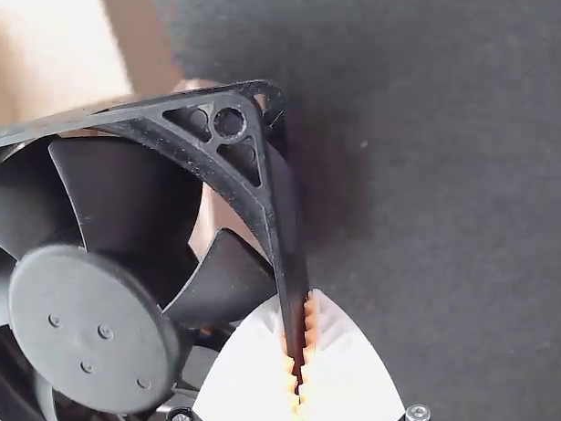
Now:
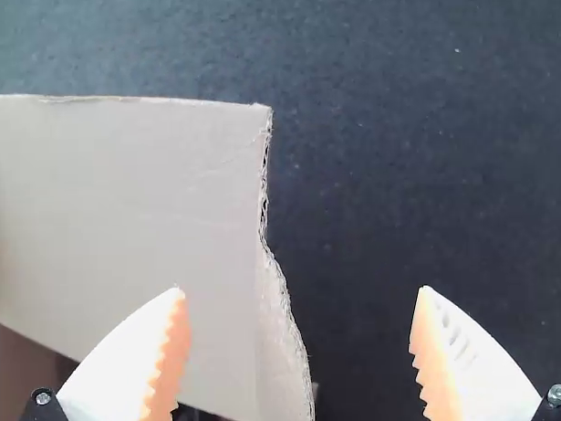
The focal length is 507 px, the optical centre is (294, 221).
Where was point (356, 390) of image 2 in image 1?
[296, 86]
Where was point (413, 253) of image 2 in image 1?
out of view
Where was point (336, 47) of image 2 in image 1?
out of view
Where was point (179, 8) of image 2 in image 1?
out of view
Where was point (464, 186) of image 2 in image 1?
out of view
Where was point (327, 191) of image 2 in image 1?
out of view
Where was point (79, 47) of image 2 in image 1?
out of view
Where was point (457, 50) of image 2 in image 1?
out of view
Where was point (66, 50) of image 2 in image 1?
out of view
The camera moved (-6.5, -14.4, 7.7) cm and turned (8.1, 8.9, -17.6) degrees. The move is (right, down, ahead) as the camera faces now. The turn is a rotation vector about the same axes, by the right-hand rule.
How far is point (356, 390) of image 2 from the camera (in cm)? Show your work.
Same point in image 1: (296, 86)
Lens distortion: too large to triangulate
Estimated depth ≈ 26.7 cm
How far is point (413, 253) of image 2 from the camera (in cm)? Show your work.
Same point in image 1: out of view, so can't triangulate
Estimated depth ≈ 26.9 cm
